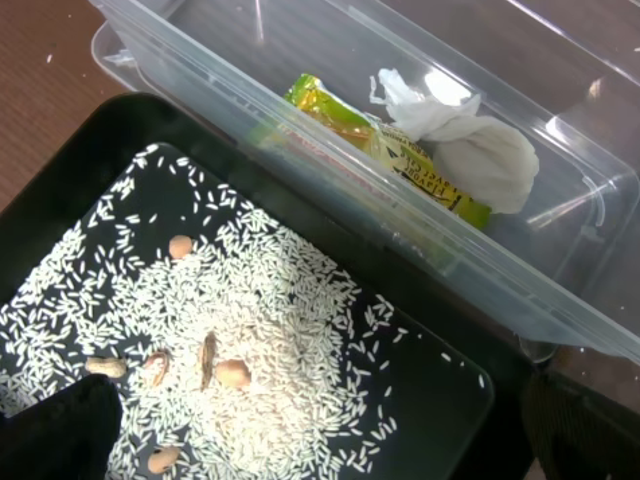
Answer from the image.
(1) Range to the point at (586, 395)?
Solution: 7.3 centimeters
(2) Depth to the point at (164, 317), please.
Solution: 24.0 centimeters
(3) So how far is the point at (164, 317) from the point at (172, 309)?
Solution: 0.6 centimeters
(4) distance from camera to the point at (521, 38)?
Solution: 23.4 centimeters
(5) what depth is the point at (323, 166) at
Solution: 19.8 centimeters
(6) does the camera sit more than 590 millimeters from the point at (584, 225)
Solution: no
